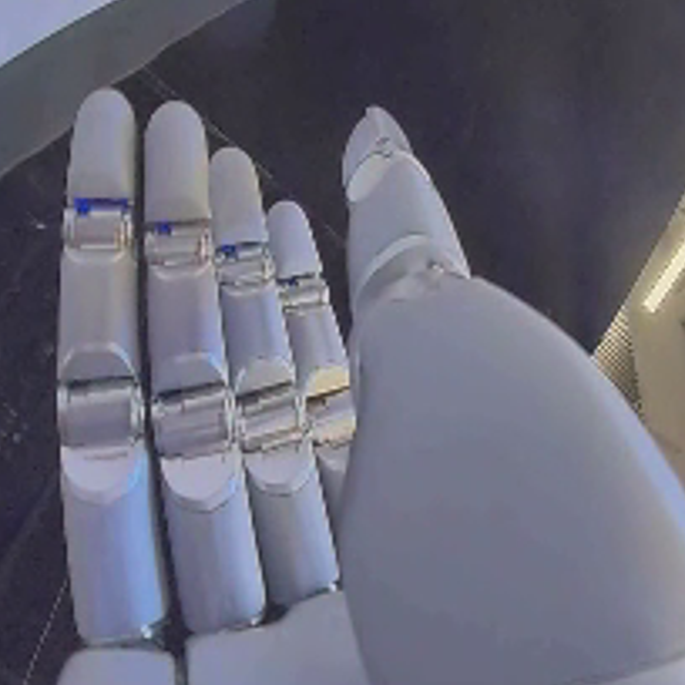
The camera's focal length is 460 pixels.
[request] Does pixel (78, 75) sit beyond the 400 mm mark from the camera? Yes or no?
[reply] No.
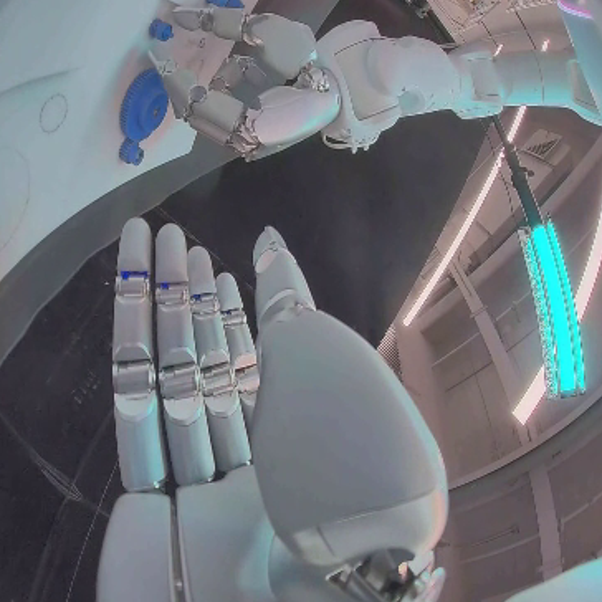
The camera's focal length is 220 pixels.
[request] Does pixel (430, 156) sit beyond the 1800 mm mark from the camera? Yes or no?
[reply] No.
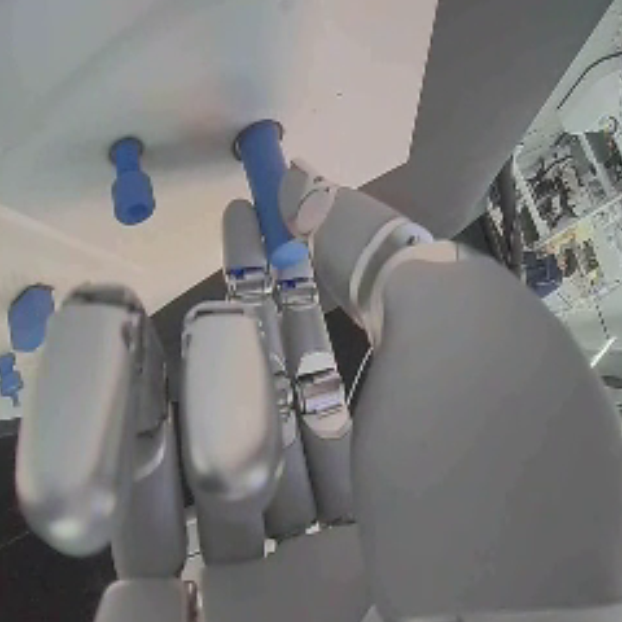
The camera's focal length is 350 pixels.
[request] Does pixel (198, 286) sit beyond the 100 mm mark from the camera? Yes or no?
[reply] Yes.
